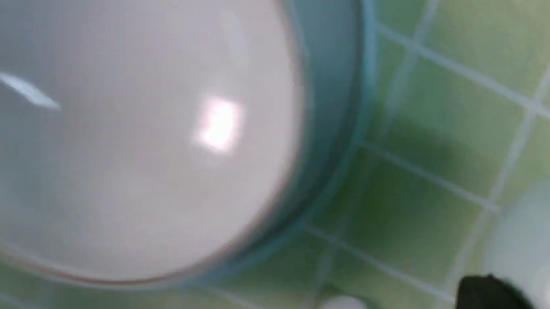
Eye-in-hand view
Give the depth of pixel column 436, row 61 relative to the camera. about 20.6 centimeters
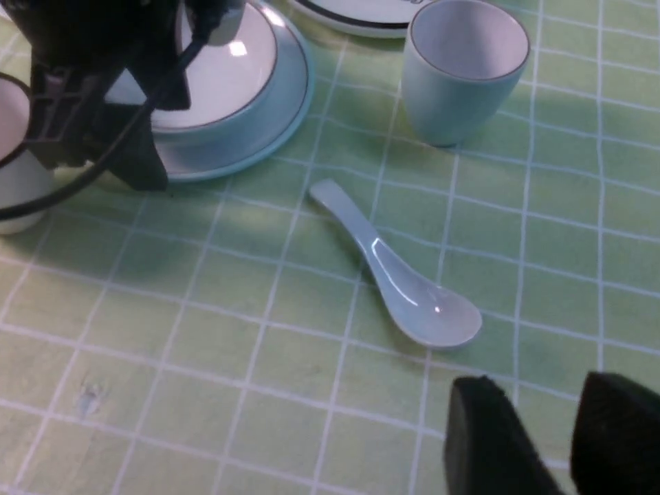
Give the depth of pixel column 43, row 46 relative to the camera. about 29.1 centimeters
